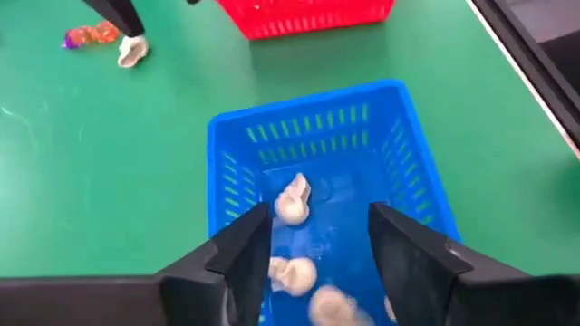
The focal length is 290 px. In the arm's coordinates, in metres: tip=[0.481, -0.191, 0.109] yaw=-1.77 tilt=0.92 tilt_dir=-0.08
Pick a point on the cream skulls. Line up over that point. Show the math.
Cream skulls: at (292, 201)
Going straight down, the gripper lands at: (329, 264)
Gap right in the image ≈ -0.020 m
Gap up in the image ≈ 0.034 m
Image right, in the arm's axes = (cos(yaw), sin(yaw)) = (cos(-1.77), sin(-1.77)) = (-0.198, -0.980)
Image up, in the arm's axes = (-sin(yaw), cos(yaw)) = (0.980, -0.198)
Move = gap right × image right + gap up × image up = -0.020 × (-0.198, -0.980) + 0.034 × (0.980, -0.198) = (0.037, 0.013) m
Goal = tip + move = (0.481, -0.191) + (0.037, 0.013) = (0.518, -0.178) m
Distance to move = √(0.037² + 0.013²) = 0.039 m
Lined up already (within 0.02 m)? 0.039 ≥ 0.02, so no
